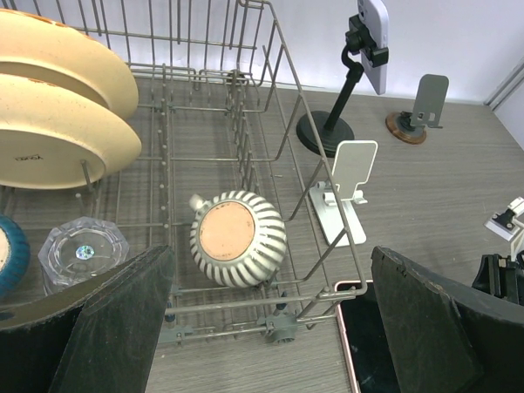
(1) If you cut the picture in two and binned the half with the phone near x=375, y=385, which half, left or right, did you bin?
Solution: right
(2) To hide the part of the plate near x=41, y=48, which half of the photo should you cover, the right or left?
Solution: left
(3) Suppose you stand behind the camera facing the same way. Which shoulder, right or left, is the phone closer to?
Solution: right
